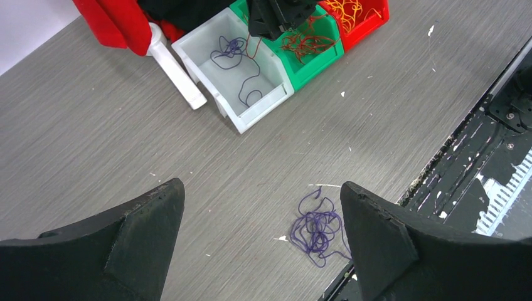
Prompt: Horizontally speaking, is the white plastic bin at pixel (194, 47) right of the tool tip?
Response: No

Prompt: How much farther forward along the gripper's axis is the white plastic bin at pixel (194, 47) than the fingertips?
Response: Looks like 361 millimetres.

